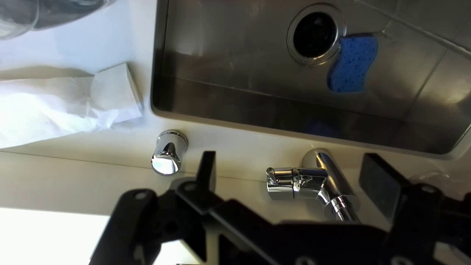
Determine the physical width of the chrome cap. Around 4.1 centimetres
how long the chrome cap in real life Around 7.0 centimetres
The handle at (273, 177) is how far from the chrome cap at (169, 152)? Around 15.1 centimetres
